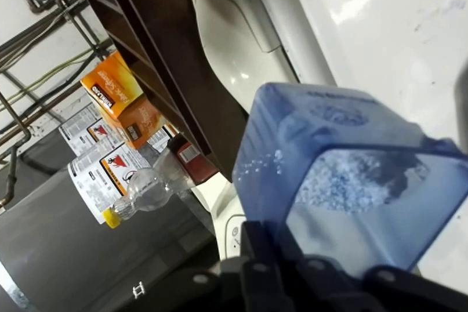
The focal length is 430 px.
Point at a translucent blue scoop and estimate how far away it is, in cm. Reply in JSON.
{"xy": [326, 119], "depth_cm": 14.4}
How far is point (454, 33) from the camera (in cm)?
17.4
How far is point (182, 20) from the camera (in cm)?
41.3
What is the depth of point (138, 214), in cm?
120.7
